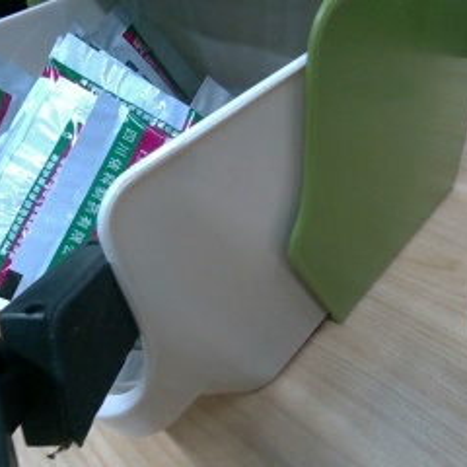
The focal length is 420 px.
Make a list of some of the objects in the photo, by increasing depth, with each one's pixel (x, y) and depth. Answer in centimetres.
- white plastic sachet: [113, 139], 14.3 cm
- white plastic sachet: [148, 102], 15.5 cm

